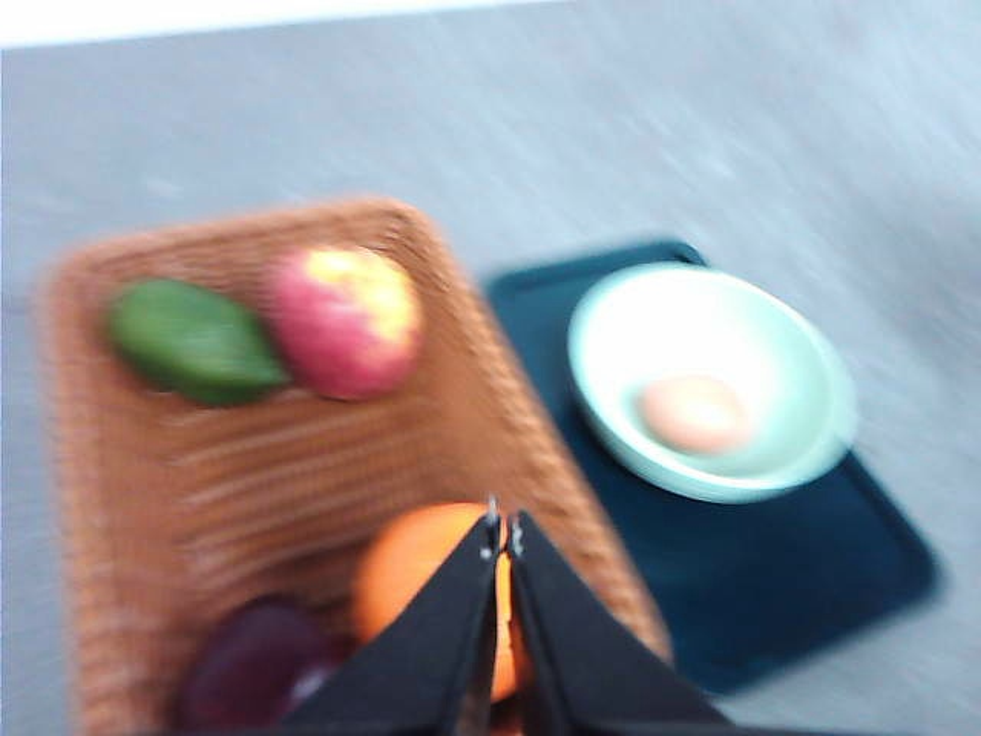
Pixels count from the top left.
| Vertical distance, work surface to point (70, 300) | 6.0 cm |
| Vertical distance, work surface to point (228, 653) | 7.1 cm |
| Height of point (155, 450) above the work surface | 2.1 cm |
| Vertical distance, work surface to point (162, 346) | 5.9 cm |
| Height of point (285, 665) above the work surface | 7.1 cm |
